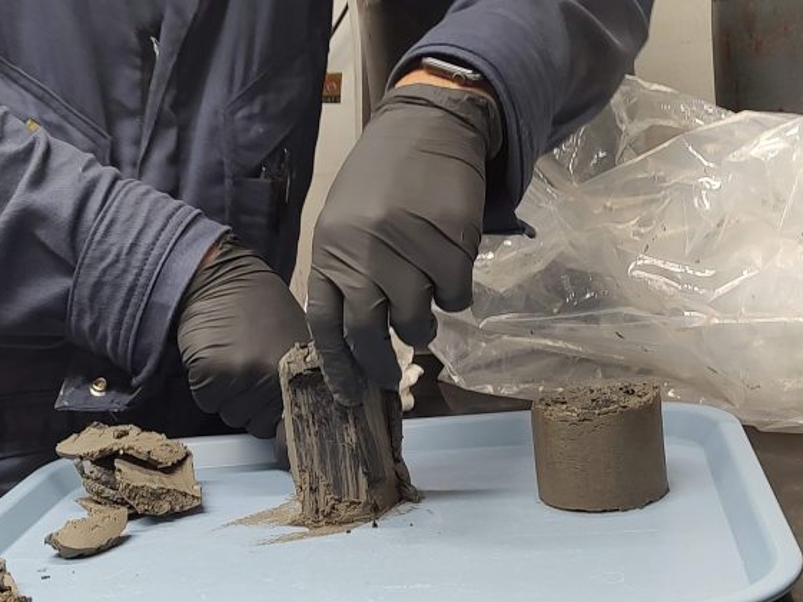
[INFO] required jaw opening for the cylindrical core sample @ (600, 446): 7.1 centimetres
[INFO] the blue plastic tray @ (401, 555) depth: 89.9 centimetres
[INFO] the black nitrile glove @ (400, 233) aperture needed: 8.4 centimetres
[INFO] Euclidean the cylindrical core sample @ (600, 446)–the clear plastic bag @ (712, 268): 29.8 centimetres
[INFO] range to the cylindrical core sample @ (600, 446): 92.7 centimetres
